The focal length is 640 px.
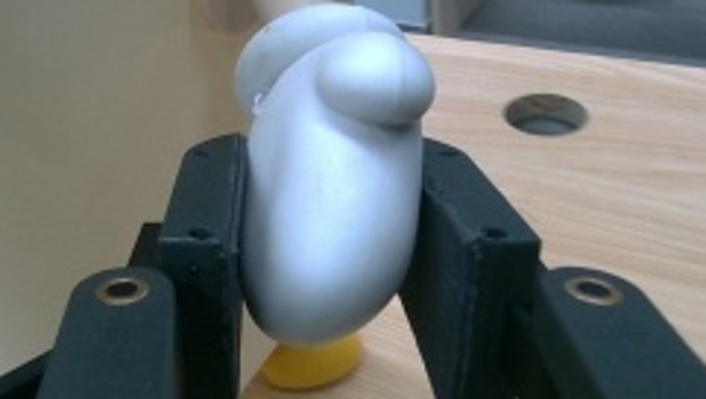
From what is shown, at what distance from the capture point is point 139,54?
0.134m

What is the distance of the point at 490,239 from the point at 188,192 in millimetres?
39

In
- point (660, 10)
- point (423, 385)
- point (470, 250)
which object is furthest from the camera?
point (660, 10)

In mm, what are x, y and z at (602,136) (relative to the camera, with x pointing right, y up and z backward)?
(145, 38, -398)

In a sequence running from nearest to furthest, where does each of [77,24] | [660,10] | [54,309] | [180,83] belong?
1. [77,24]
2. [54,309]
3. [180,83]
4. [660,10]

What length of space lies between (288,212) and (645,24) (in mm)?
1863

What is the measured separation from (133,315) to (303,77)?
4.6 centimetres

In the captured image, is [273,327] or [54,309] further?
[54,309]

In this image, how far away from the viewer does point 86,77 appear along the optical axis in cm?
11.9

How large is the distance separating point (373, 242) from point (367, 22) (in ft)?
0.141

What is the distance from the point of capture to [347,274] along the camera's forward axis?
87mm

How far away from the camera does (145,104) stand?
144mm

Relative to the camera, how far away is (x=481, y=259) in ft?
0.257

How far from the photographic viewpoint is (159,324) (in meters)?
0.063

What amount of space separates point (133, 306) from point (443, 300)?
0.133 ft

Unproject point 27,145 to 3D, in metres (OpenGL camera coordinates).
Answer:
(-0.059, 0.010, -0.108)

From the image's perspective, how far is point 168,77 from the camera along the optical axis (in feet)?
0.490

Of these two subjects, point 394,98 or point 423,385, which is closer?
point 394,98

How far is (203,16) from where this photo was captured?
0.154 metres

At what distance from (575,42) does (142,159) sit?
5.617 feet

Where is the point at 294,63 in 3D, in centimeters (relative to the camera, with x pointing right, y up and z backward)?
(-1.0, 2.3, -10.7)

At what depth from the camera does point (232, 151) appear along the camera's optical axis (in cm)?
10.1
